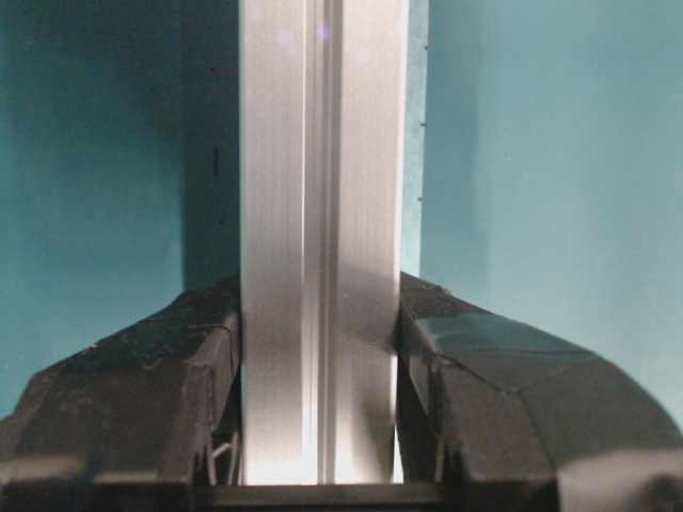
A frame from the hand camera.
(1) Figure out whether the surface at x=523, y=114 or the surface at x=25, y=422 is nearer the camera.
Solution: surface at x=25, y=422
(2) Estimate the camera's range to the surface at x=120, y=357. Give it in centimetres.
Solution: 10.5
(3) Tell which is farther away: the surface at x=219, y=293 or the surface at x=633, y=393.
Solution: surface at x=219, y=293
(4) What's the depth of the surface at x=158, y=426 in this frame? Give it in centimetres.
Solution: 9.1
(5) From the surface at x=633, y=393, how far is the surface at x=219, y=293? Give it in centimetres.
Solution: 8.0
